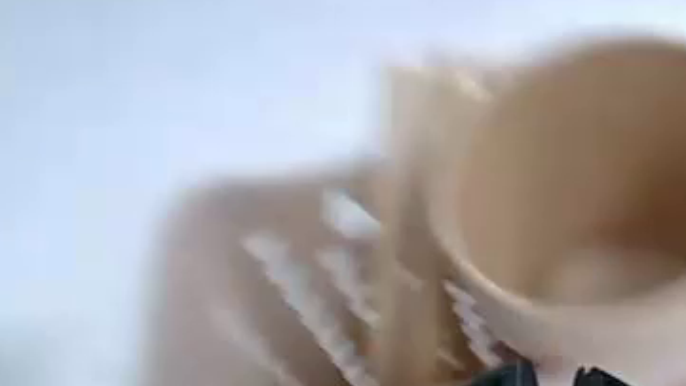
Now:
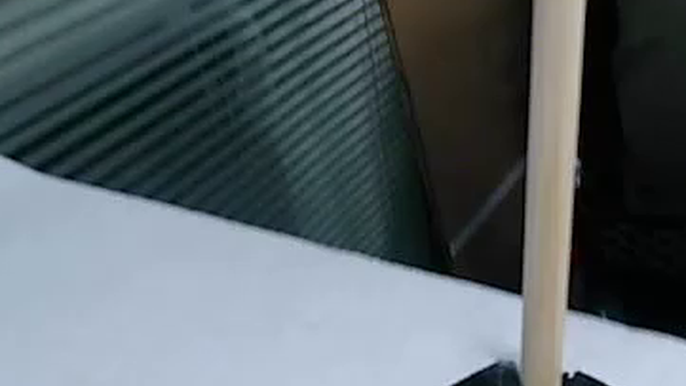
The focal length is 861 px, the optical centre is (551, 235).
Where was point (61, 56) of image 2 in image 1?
out of view
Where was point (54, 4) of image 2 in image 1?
out of view
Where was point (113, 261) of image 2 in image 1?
out of view
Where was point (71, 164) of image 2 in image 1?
out of view
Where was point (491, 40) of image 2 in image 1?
out of view
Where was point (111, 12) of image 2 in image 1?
out of view
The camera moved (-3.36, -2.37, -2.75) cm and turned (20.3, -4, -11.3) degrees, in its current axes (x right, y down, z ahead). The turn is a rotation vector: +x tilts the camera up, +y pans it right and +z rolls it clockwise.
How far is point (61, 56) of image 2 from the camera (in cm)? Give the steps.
In image 1: out of view, so can't triangulate
Depth ≈ 83.0 cm
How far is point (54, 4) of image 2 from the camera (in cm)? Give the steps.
In image 1: out of view, so can't triangulate
Depth ≈ 81.3 cm
